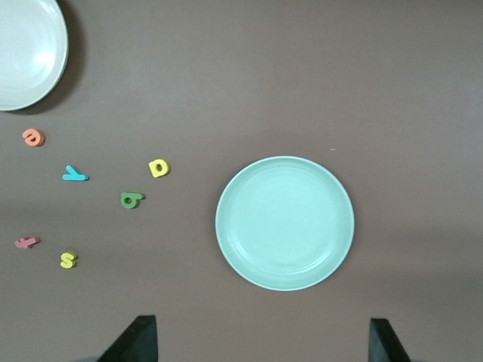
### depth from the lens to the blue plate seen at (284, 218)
The blue plate seen at (284, 218) sits about 53.8 centimetres away.

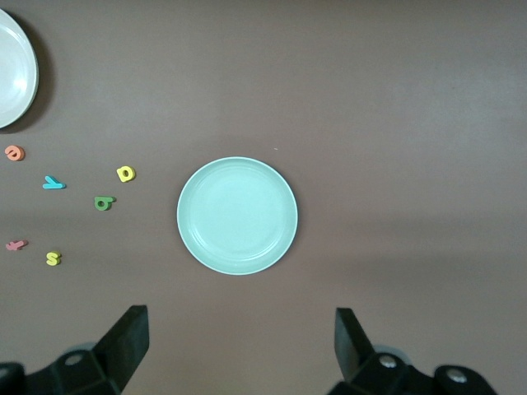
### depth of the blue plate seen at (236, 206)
The blue plate seen at (236, 206) sits about 54.0 centimetres away.

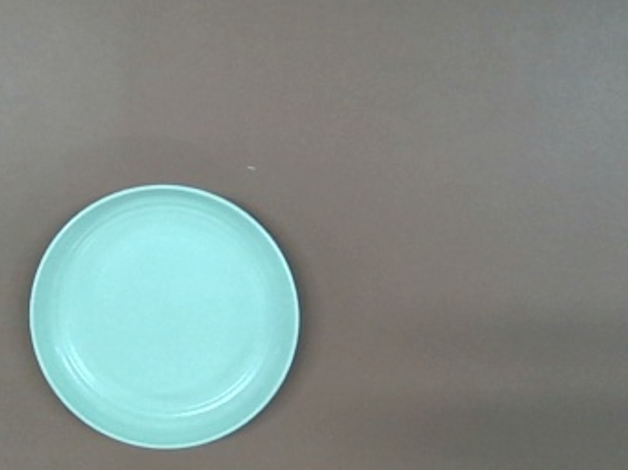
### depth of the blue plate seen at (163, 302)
The blue plate seen at (163, 302) sits about 54.6 centimetres away.

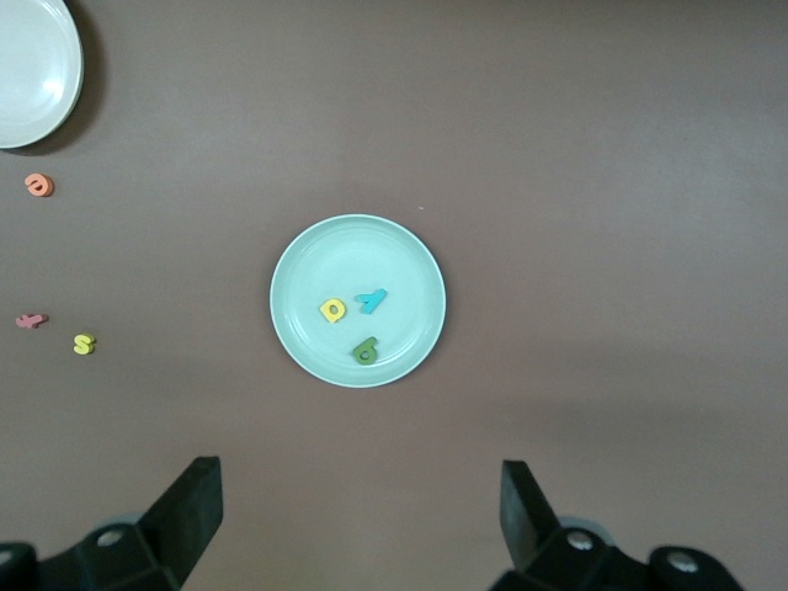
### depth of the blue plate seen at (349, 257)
The blue plate seen at (349, 257) sits about 54.8 centimetres away.

